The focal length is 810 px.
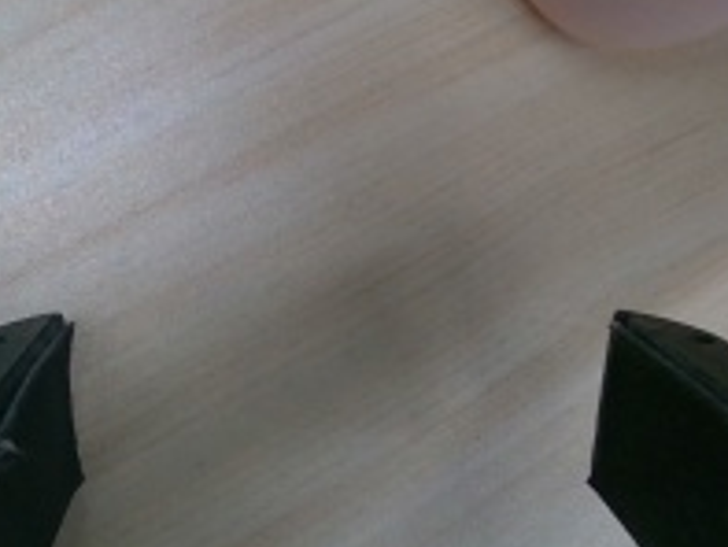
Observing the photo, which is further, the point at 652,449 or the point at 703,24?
the point at 703,24

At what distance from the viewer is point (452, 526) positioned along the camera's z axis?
0.121 metres

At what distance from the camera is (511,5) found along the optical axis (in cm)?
13.2

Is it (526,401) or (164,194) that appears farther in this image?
(526,401)

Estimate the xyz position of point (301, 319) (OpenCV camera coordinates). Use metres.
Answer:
(-0.009, 0.007, 0.114)

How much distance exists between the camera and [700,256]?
5.64 inches

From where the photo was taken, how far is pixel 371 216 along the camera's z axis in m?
0.120

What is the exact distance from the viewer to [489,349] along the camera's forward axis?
12.6 centimetres

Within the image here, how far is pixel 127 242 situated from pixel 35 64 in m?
0.026

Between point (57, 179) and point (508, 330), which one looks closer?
point (57, 179)

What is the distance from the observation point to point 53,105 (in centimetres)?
10.3

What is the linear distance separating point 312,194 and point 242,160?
0.011 metres

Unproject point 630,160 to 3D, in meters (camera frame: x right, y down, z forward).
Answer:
(0.043, -0.018, 0.139)

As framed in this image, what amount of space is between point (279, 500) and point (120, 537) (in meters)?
0.022

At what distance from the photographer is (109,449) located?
102 millimetres

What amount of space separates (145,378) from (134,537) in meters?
0.021

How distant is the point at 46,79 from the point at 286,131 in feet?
0.110

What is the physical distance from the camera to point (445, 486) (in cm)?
12.1

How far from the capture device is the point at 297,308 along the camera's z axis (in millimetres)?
114

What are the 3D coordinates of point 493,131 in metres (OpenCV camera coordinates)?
(0.019, -0.022, 0.129)

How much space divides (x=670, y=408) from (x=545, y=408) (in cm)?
4.1
